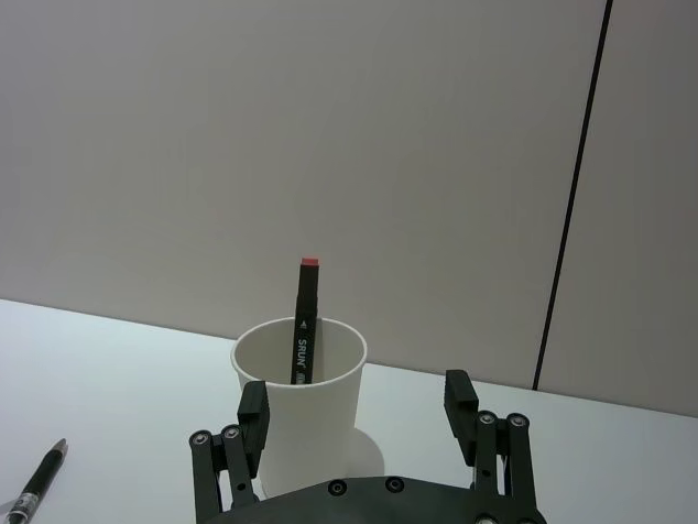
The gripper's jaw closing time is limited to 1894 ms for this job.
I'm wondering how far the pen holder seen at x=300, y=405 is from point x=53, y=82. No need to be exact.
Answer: approx 0.44 meters
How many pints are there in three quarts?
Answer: There are six pints in three quarts.
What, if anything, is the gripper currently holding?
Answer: Nothing; its jaws are open and empty.
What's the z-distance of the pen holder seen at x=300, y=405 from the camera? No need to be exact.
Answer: Looks like 0.26 meters.
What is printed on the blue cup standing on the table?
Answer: The cup is white, not blue, with no visible print.
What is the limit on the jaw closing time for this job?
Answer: 1894 ms
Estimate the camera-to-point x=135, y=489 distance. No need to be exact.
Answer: 0.31 meters.
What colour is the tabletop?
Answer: The tabletop is white.
